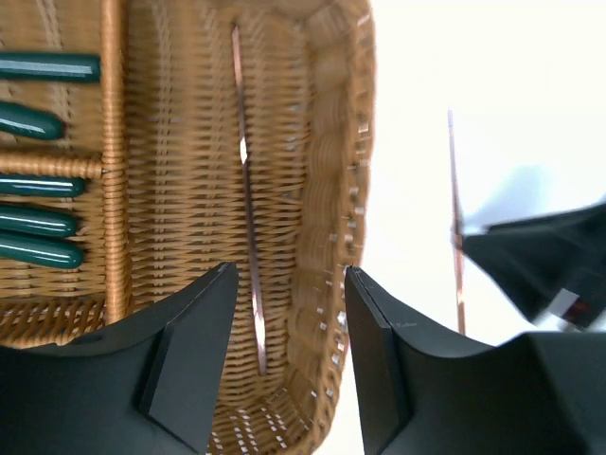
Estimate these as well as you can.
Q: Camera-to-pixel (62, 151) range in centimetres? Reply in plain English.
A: Approximately 19.9 centimetres.
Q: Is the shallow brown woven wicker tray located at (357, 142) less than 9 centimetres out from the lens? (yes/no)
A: no
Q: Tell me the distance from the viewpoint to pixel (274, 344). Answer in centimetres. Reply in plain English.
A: The camera is 26.7 centimetres from pixel (274, 344).
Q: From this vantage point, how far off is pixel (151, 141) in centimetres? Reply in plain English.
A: Its depth is about 21.4 centimetres.
